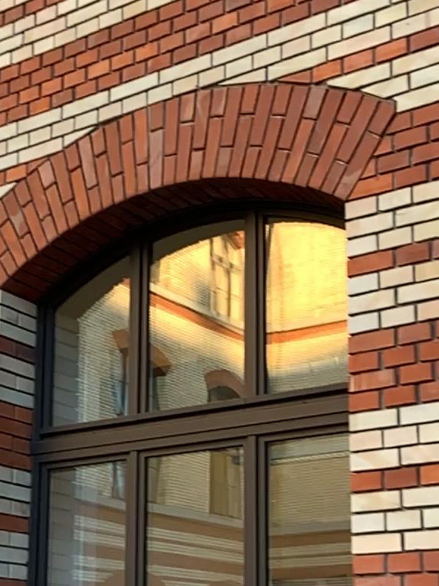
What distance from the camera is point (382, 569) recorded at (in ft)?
13.0

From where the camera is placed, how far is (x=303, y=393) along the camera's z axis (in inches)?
184

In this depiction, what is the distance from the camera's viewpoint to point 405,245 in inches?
169

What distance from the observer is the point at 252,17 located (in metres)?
4.96

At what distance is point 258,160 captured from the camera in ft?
15.6

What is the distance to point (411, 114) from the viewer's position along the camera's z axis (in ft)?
14.5

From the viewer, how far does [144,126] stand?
5084 mm

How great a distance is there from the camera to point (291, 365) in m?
4.73

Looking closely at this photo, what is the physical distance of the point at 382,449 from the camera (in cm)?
410
